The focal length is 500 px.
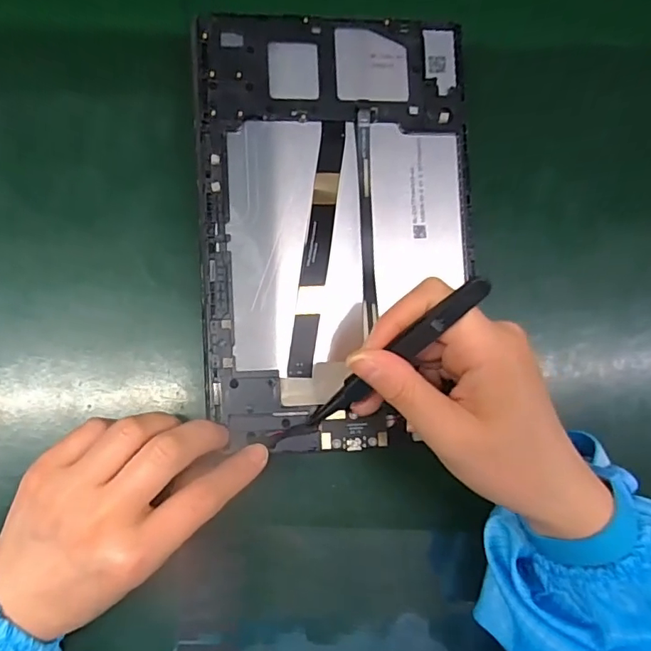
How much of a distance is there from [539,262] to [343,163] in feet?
0.473

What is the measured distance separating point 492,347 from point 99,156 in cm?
24.4

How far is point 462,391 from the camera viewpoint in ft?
0.761

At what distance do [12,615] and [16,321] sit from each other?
0.154 m

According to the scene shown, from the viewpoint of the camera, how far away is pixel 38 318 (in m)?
0.273

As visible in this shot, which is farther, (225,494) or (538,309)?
(538,309)

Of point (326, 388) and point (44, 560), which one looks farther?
point (326, 388)

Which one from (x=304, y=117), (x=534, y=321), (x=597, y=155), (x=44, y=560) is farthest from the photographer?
(x=597, y=155)

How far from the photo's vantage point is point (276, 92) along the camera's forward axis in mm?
296

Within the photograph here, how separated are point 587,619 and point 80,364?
29.2 centimetres

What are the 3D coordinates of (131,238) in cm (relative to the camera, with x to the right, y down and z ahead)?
(-11.4, -5.0, 29.1)

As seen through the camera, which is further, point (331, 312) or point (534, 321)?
point (534, 321)

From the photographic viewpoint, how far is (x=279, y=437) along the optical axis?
0.267 m

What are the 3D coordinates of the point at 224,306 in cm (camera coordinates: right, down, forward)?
(-5.5, -1.0, 27.1)

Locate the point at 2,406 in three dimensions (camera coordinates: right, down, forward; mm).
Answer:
(-181, 45, 262)

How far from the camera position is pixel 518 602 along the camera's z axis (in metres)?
0.254

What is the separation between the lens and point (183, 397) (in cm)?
28.4

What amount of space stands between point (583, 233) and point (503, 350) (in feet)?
0.576

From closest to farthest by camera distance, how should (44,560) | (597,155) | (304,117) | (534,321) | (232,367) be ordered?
(44,560)
(232,367)
(304,117)
(534,321)
(597,155)

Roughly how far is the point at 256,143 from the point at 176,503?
0.197 metres

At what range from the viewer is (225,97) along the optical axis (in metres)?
0.287

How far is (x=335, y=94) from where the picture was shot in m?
0.302

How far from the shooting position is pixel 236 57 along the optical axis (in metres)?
0.292
